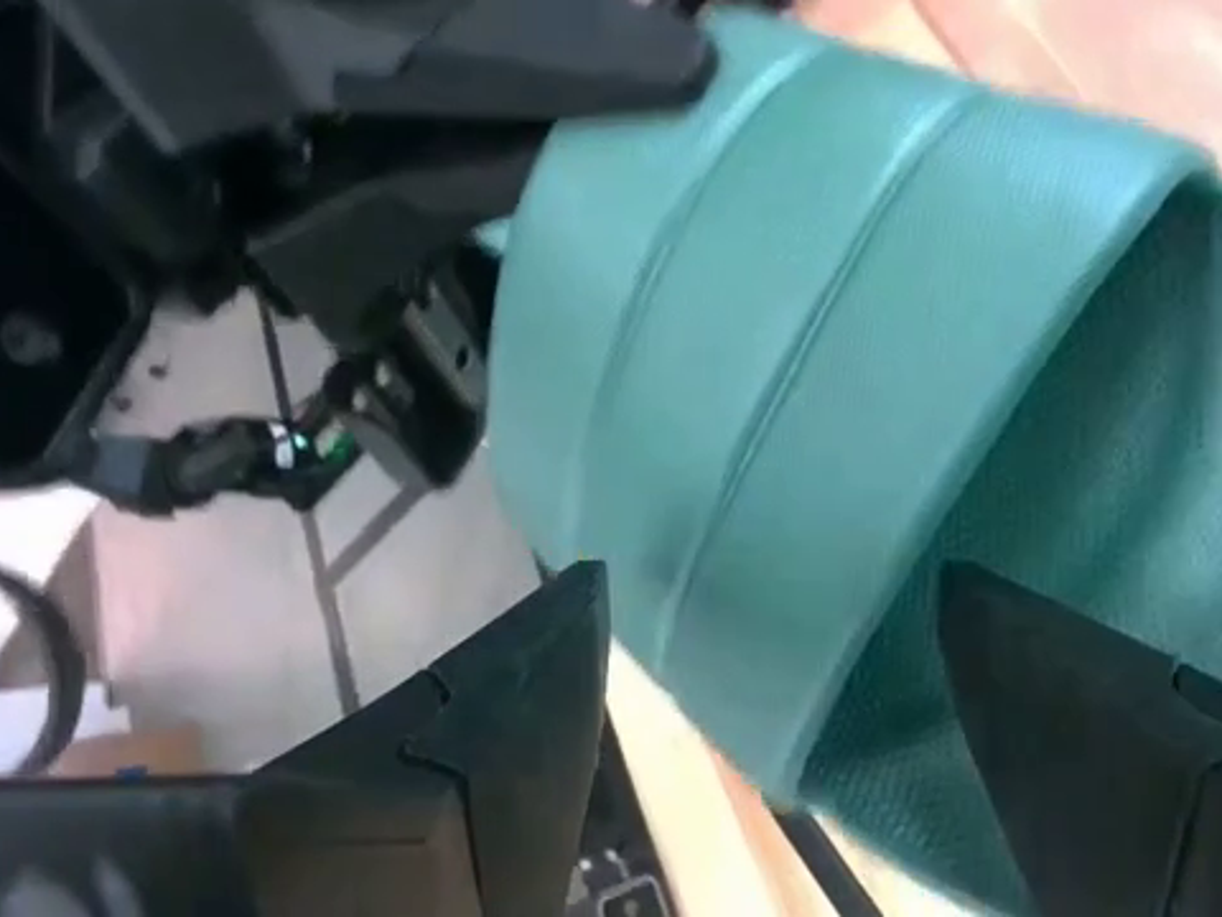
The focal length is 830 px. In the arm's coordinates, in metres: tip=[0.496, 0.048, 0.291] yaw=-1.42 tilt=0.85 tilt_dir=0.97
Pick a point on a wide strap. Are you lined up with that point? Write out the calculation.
Wide strap: pixel (795, 383)
Where the gripper would land if lowered straight down: (795, 594)
Gap right in the image ≈ 0.010 m
Gap up in the image ≈ 0.025 m
Image right, in the arm's axes = (cos(yaw), sin(yaw)) = (cos(-1.42), sin(-1.42)) = (0.150, -0.989)
Image up, in the arm's axes = (-sin(yaw), cos(yaw)) = (0.989, 0.150)
Move = gap right × image right + gap up × image up = 0.010 × (0.150, -0.989) + 0.025 × (0.989, 0.150) = (0.026, -0.006) m
New position = tip + move = (0.496, 0.048) + (0.026, -0.006) = (0.522, 0.042) m
Distance to move = √(0.026² + (-0.006)²) = 0.027 m
Lined up (within 0.02 m)? 0.027 ≥ 0.02, so no
